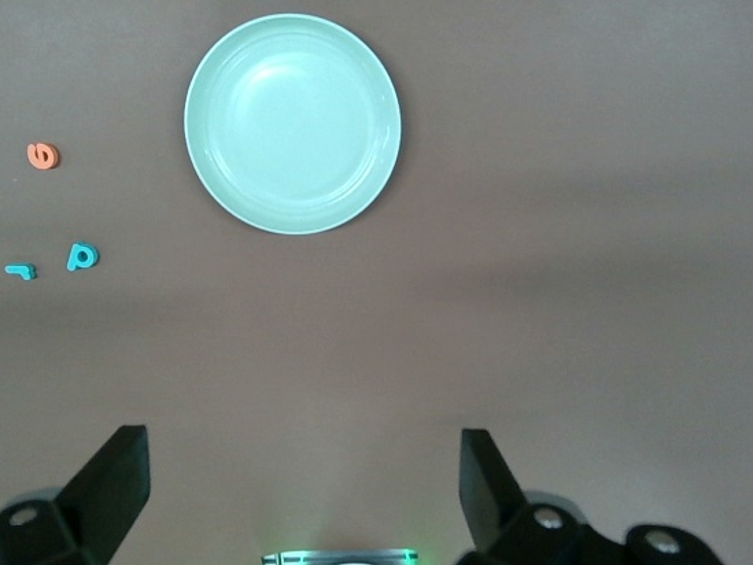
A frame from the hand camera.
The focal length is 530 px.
Is the blue plate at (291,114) to your left, gripper-wise? Answer yes or no.
Yes
Would the gripper still be short of the blue plate after advancing 10 inches in the direction it points? Answer yes or no.
Yes
Which direction along the image's vertical axis must the gripper shift to point at the blue plate? Answer in a sentence.
From the wrist cam's viewpoint, getting the tool on the blue plate means going up.
